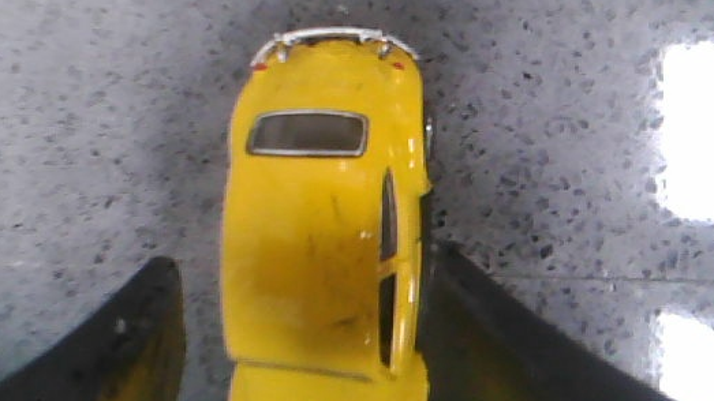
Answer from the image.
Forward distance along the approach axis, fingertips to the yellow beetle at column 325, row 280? The remaining forward travel before the fingers are even with the yellow beetle at column 325, row 280 is 0.7cm.
